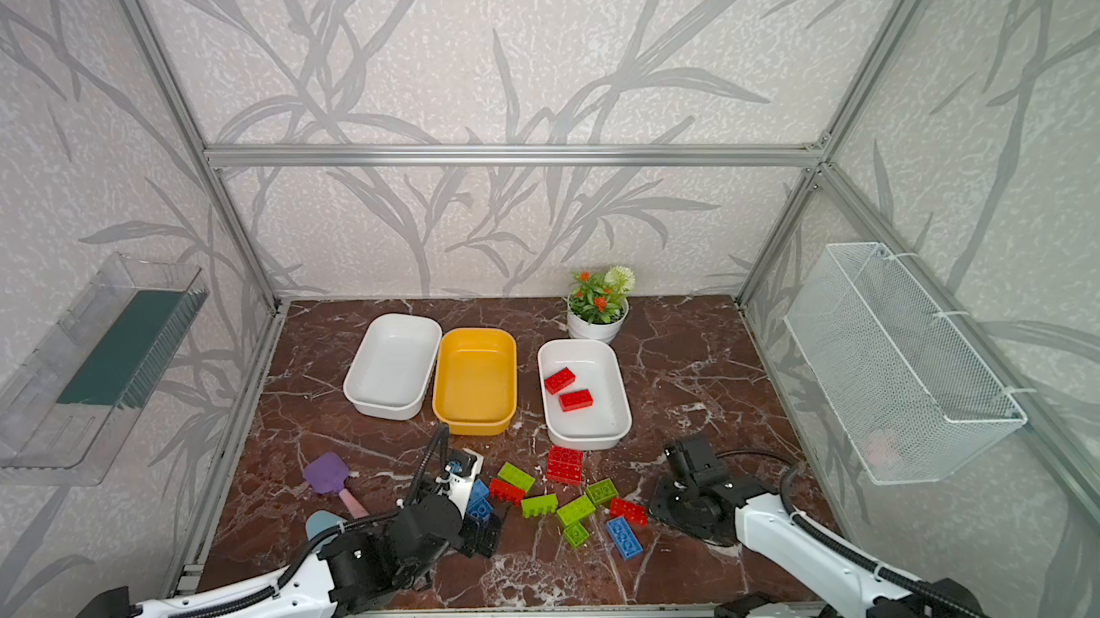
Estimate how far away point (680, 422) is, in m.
1.01
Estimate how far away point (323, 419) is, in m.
1.02
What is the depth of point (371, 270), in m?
1.21
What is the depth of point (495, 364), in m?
1.10
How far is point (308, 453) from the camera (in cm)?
96.9
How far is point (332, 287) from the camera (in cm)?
125.1
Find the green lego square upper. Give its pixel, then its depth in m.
(603, 491), 0.901 m
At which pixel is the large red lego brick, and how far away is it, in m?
(563, 465), 0.942 m
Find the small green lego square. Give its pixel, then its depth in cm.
(576, 534), 85.1 cm
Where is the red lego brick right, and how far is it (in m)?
(554, 384), 1.039 m
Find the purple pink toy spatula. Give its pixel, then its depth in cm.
(325, 473), 94.0 cm
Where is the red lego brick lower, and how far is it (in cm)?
(618, 507), 87.9 cm
